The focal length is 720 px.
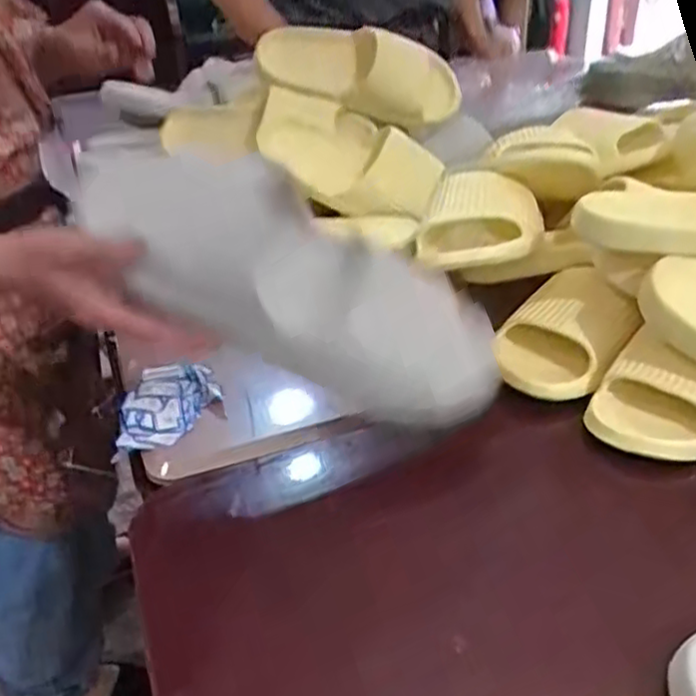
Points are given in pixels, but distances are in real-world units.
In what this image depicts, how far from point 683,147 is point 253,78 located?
0.569 m

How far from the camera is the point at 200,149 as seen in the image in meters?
0.987

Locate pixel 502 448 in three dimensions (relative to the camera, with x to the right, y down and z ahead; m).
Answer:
(0.114, 0.074, 0.538)

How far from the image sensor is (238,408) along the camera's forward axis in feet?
1.897

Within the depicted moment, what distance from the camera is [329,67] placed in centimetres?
90.4

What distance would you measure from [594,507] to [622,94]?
3.089ft

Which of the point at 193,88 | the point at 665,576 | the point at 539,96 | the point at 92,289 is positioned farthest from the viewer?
the point at 539,96

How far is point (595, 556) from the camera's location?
547 millimetres

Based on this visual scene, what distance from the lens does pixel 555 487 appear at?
53.9 cm

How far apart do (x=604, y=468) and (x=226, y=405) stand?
0.295m

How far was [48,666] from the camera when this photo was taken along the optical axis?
1065 mm

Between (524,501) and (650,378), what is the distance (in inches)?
5.02

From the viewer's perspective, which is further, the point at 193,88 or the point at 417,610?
the point at 193,88

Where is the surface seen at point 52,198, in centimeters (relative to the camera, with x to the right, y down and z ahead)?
(-33.3, -16.8, 81.6)

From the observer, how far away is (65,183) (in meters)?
0.871

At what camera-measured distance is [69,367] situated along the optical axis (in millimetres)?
816

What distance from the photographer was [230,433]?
0.563 meters

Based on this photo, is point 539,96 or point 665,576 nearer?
point 665,576

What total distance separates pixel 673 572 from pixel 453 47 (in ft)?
4.354

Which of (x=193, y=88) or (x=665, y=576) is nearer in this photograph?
(x=665, y=576)

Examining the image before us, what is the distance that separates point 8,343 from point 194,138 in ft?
1.272

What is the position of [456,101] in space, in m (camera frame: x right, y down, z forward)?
(0.138, -0.314, 0.922)

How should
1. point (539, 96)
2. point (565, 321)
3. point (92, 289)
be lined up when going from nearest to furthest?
1. point (92, 289)
2. point (565, 321)
3. point (539, 96)
